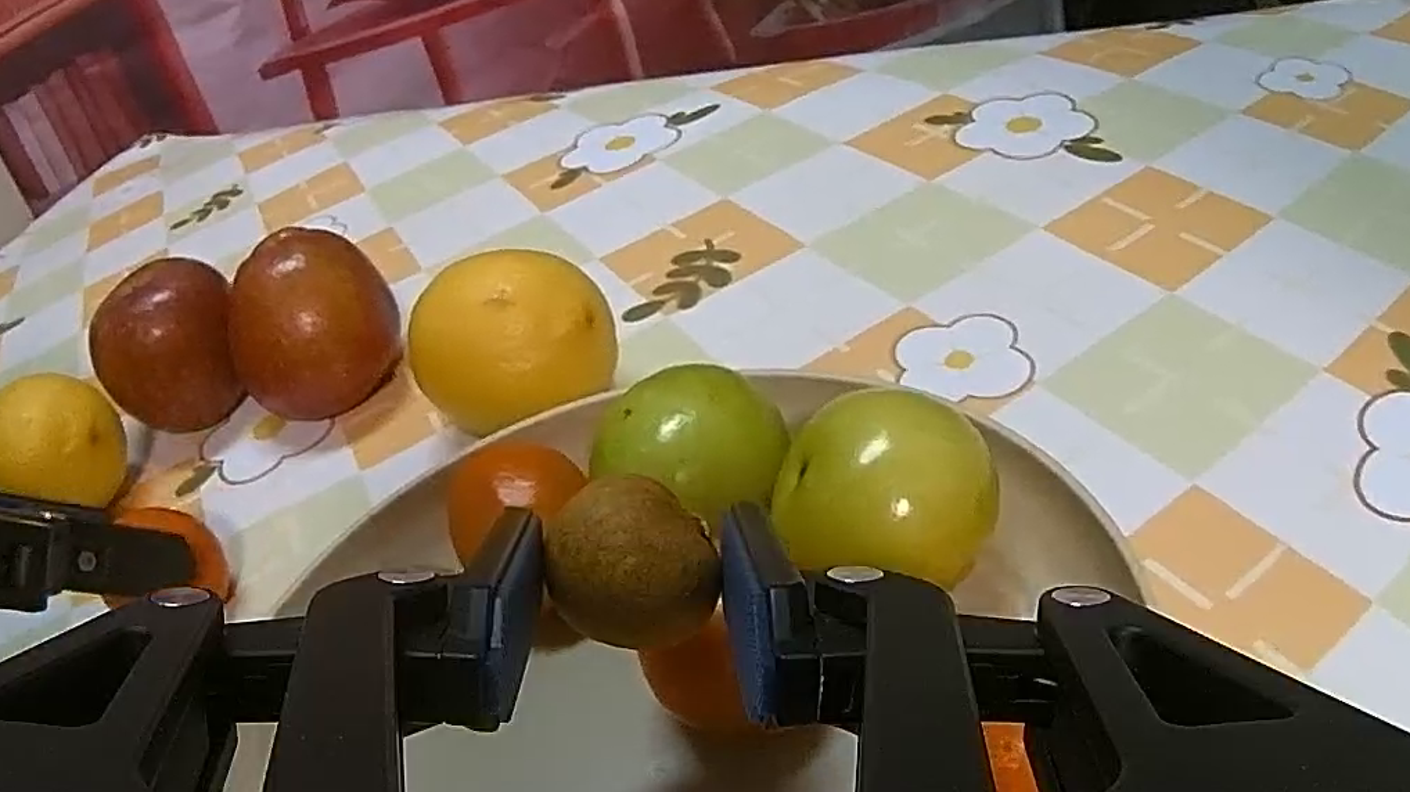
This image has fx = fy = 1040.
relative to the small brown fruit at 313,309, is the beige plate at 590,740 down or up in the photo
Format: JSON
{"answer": "down"}

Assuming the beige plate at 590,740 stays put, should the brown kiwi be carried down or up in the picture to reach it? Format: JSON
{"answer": "down"}

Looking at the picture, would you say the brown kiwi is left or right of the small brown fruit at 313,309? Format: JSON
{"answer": "right"}

